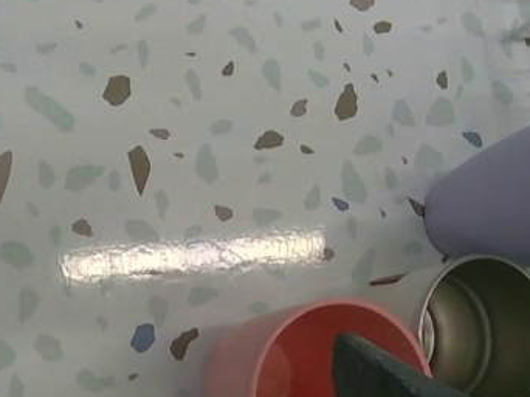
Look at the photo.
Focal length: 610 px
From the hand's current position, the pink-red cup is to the right.
